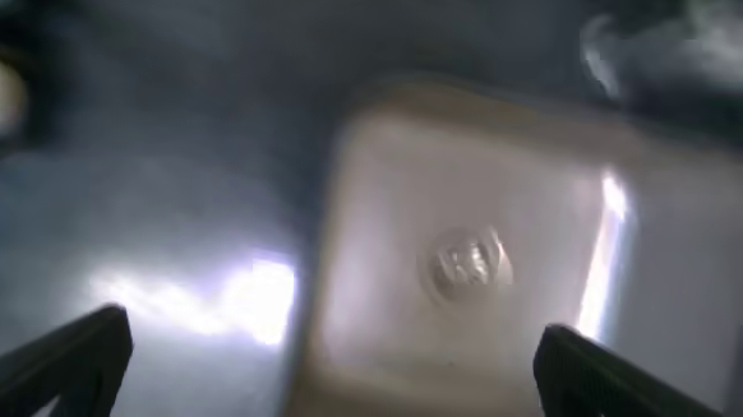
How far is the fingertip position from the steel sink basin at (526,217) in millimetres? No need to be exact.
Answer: Close to 322 mm.
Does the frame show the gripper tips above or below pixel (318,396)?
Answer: In the frame, the gripper tips are above pixel (318,396).
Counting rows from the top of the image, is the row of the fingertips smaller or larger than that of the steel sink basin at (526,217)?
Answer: The row number is larger for the fingertips.
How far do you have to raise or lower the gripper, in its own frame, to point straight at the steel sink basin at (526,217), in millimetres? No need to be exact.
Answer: Go 119 mm down.
